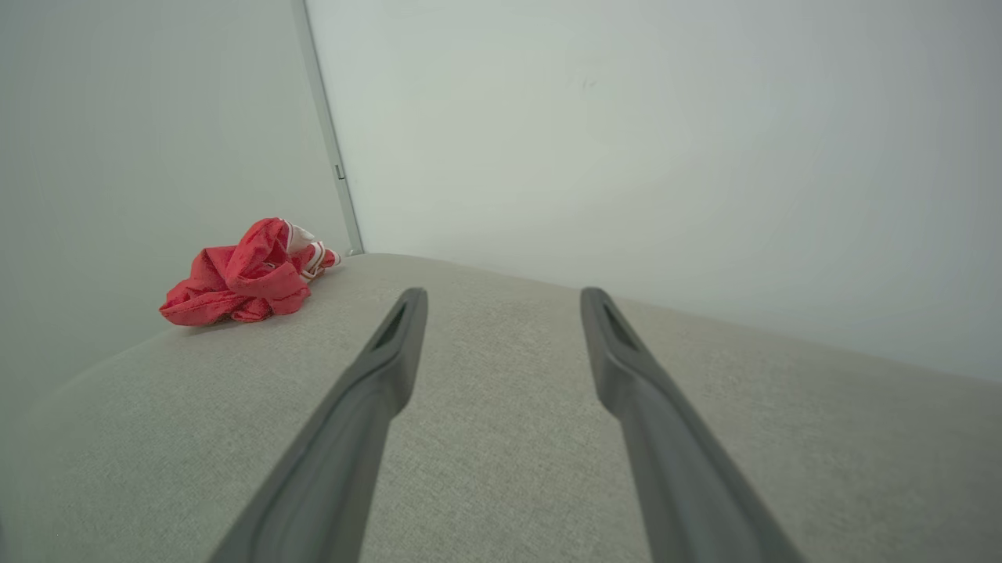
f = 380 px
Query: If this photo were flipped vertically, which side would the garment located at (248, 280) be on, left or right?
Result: left
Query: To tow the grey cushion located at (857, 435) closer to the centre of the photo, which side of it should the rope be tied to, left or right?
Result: left
